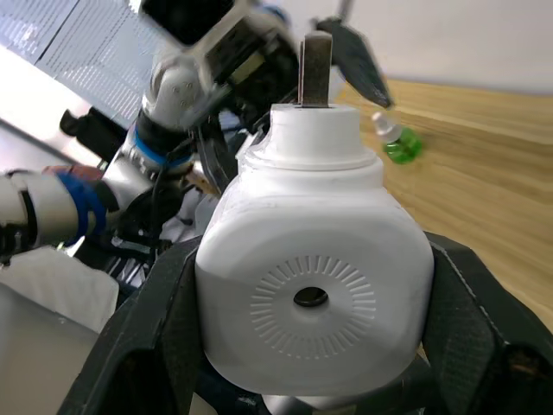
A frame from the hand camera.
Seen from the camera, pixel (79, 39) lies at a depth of 1.057 m.
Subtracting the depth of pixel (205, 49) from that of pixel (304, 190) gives -0.100 m.
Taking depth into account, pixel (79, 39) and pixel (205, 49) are 1.150 m apart.
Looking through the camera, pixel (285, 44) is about 0.179 m away.
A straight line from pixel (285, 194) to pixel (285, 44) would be 0.133 m long.
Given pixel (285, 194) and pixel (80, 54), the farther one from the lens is pixel (80, 54).
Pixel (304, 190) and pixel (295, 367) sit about 0.046 m from each other.
